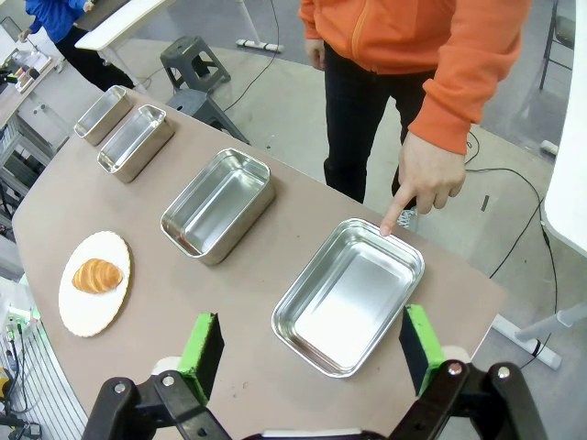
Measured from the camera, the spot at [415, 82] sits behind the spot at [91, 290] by 18.6 cm.
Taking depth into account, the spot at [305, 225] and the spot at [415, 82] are 49.6 cm apart.
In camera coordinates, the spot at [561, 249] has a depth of 109.3 cm.
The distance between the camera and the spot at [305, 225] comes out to 50.5 cm.
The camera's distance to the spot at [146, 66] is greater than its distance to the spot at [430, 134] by 247.6 cm.
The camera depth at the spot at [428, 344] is 10.6 cm.
